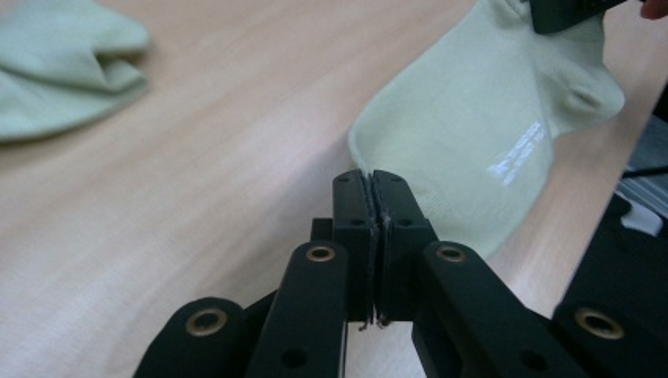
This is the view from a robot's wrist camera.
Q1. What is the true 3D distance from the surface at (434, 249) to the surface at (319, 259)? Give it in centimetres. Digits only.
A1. 2.6

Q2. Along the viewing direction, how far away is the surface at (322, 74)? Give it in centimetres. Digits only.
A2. 22.1

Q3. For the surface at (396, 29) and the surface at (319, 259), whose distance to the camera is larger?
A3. surface at (396, 29)

